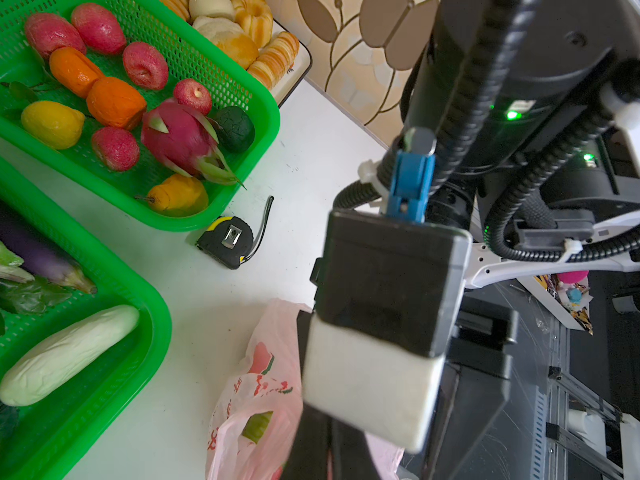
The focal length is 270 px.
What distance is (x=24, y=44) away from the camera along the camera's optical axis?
38.8 centimetres

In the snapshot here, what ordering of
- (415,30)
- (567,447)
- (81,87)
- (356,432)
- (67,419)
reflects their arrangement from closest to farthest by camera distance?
(356,432), (67,419), (81,87), (415,30), (567,447)

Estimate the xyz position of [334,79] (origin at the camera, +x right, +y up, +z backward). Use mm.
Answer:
(36, 363, -643)

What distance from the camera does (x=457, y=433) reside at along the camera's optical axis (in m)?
0.114

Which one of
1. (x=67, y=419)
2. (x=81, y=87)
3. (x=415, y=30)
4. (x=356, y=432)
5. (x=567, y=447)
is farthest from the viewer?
(x=567, y=447)

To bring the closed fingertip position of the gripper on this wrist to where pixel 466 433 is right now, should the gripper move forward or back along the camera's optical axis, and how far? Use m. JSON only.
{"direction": "forward", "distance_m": 0.018}

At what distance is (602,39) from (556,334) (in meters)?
0.868

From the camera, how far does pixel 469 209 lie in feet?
0.495

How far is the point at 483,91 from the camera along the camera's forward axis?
0.202 ft

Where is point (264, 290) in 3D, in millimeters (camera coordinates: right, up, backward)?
(-91, -78, -445)

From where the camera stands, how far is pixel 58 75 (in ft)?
1.210

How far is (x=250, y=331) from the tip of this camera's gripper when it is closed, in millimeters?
355

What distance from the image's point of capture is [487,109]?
0.064m

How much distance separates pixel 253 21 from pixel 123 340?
55.8 centimetres

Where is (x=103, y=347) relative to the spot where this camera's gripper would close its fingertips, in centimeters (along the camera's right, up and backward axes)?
(-25.1, -6.3, -22.3)

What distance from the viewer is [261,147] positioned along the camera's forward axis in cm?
40.5

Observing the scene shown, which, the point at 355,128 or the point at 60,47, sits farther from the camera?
the point at 355,128

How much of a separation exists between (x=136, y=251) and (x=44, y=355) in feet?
0.469

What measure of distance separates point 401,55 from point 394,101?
0.093 m

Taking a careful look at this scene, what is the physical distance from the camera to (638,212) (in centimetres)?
15.2

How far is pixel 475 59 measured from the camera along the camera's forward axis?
59mm

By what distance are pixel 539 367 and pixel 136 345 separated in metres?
0.848

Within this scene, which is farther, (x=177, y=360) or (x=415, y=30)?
(x=415, y=30)

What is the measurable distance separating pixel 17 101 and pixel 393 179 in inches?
20.62

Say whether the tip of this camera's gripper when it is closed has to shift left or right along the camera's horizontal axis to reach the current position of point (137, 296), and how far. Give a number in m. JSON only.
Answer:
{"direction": "left", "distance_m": 0.206}

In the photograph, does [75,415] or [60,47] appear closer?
[75,415]

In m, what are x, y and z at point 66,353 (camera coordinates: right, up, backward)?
(-0.270, -0.114, -0.298)
